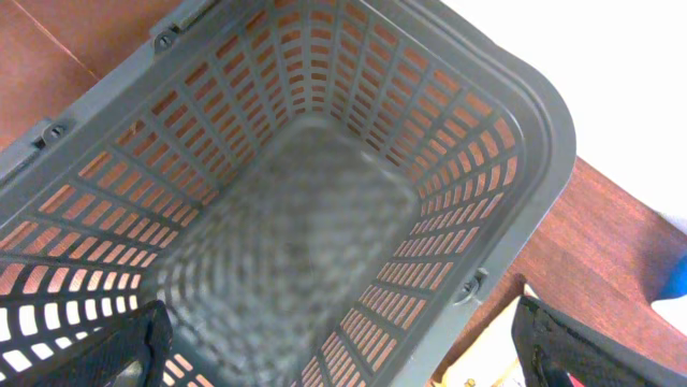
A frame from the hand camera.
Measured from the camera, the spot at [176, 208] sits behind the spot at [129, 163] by 11.1 cm.
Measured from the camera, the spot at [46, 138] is 23.0 cm away.
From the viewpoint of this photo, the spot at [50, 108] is 50.9 cm away.
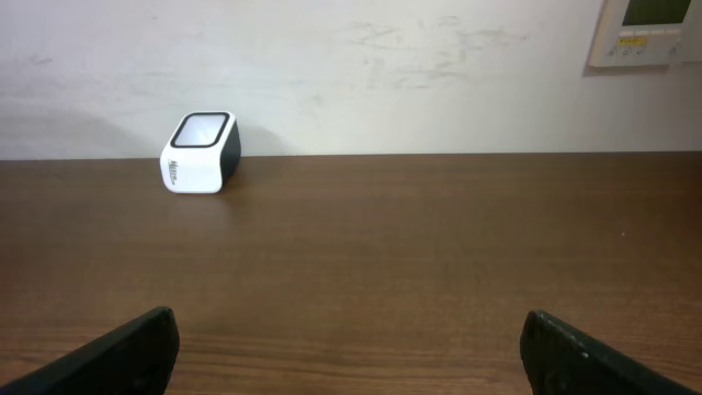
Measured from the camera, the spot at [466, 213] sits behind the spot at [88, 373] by 38.9 cm.
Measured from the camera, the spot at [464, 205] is 46.9 cm away.
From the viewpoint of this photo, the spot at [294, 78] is 57.7 cm away.
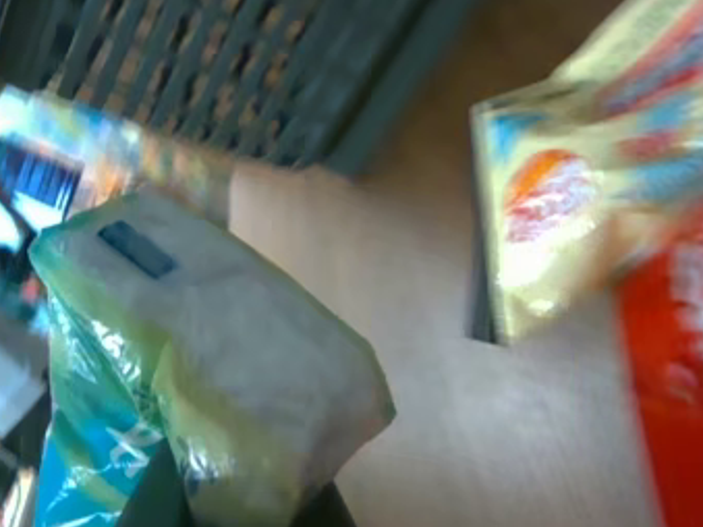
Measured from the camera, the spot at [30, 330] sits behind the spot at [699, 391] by 24.8 cm.
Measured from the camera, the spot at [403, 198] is 44.2 cm away.
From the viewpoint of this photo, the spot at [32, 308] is 45.0 cm away.
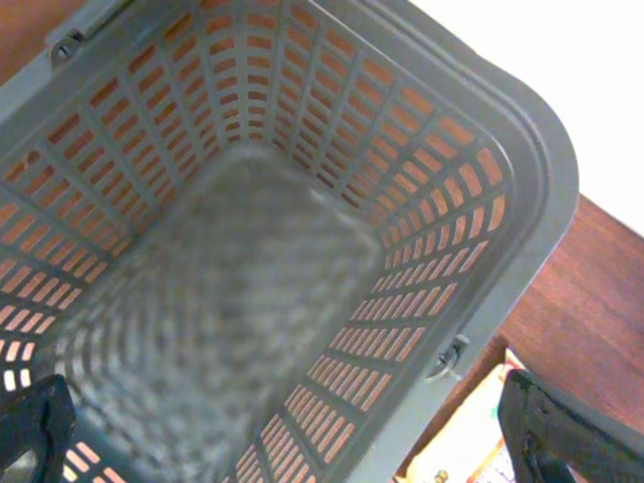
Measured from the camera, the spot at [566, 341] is 54.3 cm away.
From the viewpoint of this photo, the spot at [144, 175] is 37.8 cm away.
